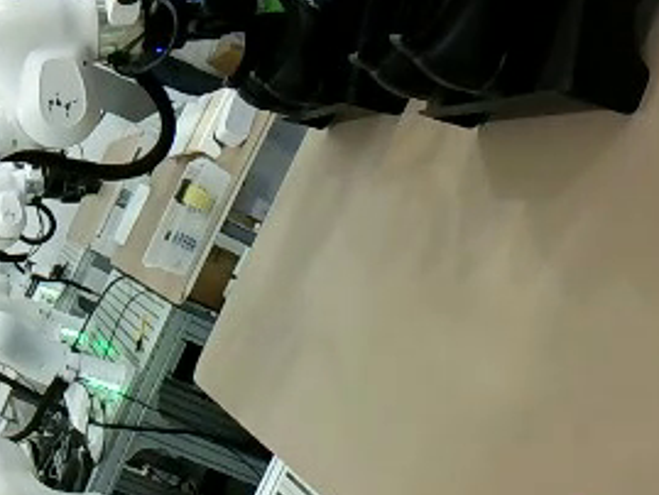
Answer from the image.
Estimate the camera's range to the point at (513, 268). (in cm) Around 67.4 cm.
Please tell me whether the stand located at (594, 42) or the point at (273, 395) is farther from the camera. the point at (273, 395)
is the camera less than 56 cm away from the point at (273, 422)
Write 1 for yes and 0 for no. 0
